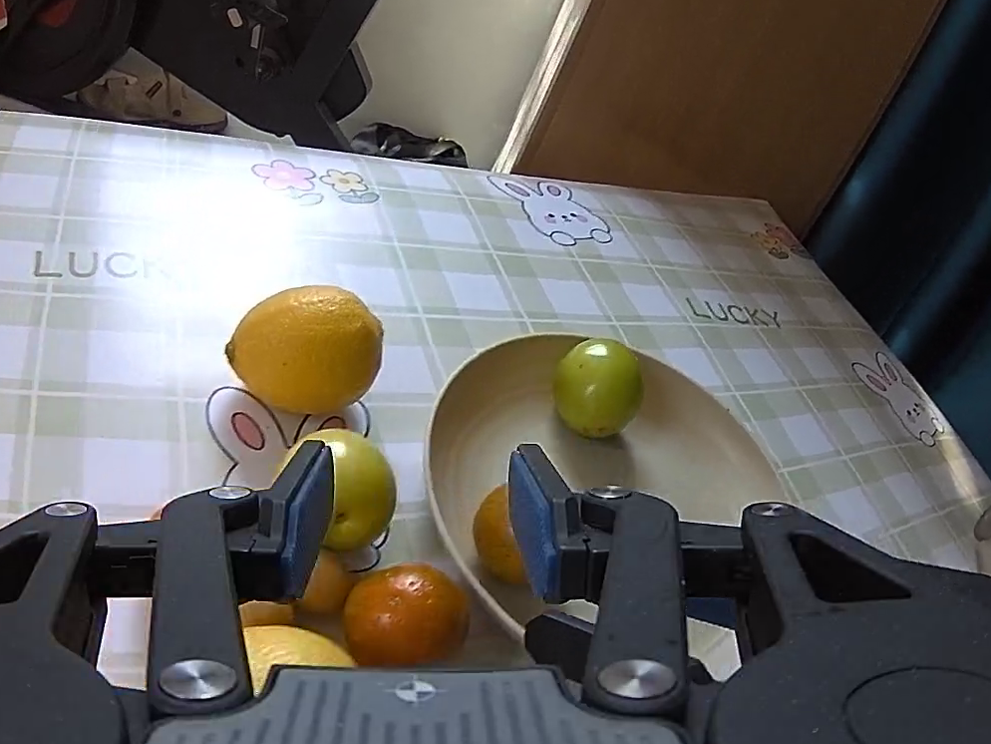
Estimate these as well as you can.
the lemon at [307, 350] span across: 5.8 cm
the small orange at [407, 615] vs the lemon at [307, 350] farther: The lemon
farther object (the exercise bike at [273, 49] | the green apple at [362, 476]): The exercise bike
